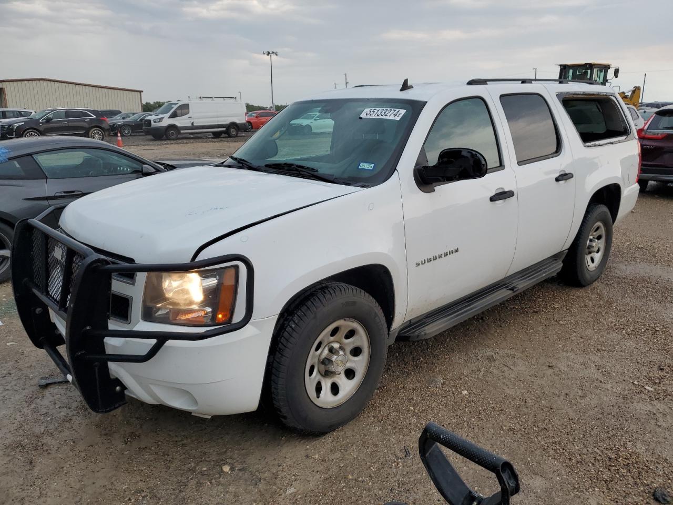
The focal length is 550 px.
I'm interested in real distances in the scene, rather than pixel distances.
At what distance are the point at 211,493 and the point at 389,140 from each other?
2.22 metres

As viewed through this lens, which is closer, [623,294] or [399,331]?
[399,331]

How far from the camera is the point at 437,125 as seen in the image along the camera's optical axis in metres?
3.60

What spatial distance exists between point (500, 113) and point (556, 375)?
1908 mm

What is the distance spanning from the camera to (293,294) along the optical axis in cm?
269

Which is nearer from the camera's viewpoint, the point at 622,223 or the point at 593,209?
the point at 593,209

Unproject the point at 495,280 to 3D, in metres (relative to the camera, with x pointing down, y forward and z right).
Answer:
(0.21, 4.15, 1.19)

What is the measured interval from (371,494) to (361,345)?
2.61ft

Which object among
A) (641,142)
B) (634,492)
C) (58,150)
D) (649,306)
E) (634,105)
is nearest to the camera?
(634,492)

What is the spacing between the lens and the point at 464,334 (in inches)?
178

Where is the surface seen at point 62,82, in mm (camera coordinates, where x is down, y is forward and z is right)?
(-16195, 52844, -26108)

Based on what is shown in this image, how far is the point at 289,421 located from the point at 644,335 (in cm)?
321

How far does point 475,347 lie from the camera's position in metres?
4.29

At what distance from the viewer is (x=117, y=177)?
6.57 m

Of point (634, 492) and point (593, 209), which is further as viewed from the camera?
point (593, 209)

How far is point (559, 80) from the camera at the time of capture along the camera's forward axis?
5086 millimetres

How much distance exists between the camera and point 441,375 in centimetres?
386

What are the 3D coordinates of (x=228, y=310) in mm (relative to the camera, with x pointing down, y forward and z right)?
(261, 2518, -488)

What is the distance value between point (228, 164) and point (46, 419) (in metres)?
2.05

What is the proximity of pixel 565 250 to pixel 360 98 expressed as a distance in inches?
96.8

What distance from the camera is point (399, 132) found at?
11.3 feet

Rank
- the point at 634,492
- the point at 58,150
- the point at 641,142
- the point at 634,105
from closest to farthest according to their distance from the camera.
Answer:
the point at 634,492 < the point at 58,150 < the point at 641,142 < the point at 634,105

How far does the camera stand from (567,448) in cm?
304
